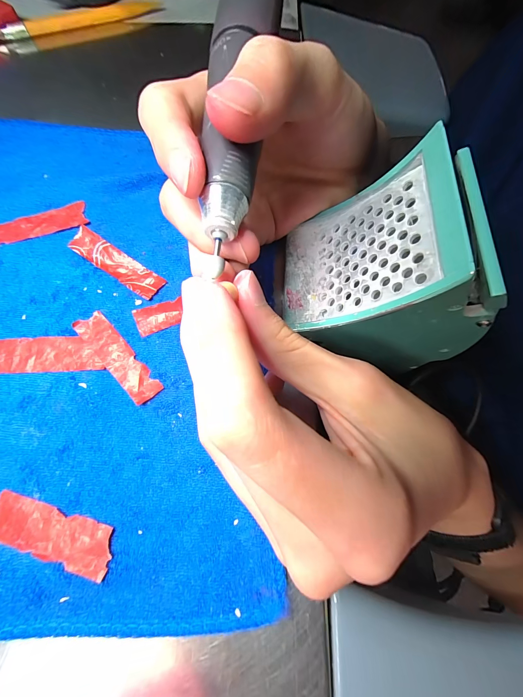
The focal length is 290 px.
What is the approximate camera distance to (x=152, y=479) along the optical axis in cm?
13.7

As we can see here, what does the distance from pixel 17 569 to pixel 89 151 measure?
0.801 feet

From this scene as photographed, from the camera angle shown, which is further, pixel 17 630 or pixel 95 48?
pixel 95 48

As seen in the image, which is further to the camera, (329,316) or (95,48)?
(95,48)

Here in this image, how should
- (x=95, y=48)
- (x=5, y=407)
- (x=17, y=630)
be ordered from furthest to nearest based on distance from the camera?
(x=95, y=48), (x=5, y=407), (x=17, y=630)

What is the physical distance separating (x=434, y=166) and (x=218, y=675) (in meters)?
0.230

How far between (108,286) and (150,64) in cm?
26.8

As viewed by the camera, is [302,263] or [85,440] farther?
[302,263]

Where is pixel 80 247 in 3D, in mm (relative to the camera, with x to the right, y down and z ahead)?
(-106, -60, 168)

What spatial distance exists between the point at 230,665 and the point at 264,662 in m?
0.014

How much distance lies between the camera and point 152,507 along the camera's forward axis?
0.134m

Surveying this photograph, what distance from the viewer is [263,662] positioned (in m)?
0.120

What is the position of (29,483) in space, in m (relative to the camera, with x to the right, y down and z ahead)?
(-0.109, 0.063, 0.134)

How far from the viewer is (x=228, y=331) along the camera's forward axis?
79mm

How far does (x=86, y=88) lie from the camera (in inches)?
10.95

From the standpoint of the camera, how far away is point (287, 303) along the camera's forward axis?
0.535ft

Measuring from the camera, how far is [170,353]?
0.157 m

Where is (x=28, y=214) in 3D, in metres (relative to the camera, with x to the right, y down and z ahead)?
(-0.144, -0.083, 0.177)

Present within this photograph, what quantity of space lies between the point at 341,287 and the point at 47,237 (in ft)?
0.587

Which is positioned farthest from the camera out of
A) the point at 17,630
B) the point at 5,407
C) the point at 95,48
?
the point at 95,48

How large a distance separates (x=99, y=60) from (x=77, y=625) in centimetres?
41.8

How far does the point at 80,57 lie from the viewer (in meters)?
0.260

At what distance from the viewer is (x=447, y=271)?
0.349ft
